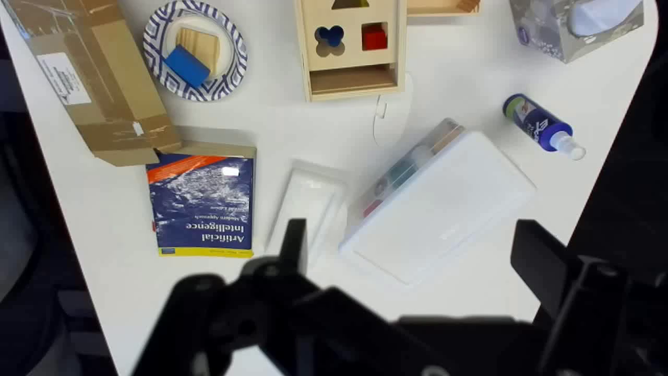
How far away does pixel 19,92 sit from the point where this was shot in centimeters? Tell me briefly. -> Pixel 19,92 lies at roughly 73.3 centimetres from the camera.
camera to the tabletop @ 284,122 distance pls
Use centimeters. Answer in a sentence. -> In camera coordinates, the tabletop @ 284,122 has a depth of 70.0 centimetres.
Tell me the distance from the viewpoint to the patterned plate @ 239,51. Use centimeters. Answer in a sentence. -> From where the picture was taken, the patterned plate @ 239,51 is about 59.6 centimetres away.
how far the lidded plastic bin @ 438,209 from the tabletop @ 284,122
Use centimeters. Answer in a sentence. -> The tabletop @ 284,122 lies at a distance from the lidded plastic bin @ 438,209 of about 31.2 centimetres.
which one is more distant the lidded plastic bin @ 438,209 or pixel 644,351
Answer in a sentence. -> Between pixel 644,351 and the lidded plastic bin @ 438,209, the one that lies farther from the camera is the lidded plastic bin @ 438,209.
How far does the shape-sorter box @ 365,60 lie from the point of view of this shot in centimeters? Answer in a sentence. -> The distance between the lens and the shape-sorter box @ 365,60 is 51.7 centimetres.
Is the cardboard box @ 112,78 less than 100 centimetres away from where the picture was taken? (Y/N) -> Y
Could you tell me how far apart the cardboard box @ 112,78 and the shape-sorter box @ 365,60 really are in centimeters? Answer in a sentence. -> The direct distance between the cardboard box @ 112,78 and the shape-sorter box @ 365,60 works out to 37.0 centimetres.
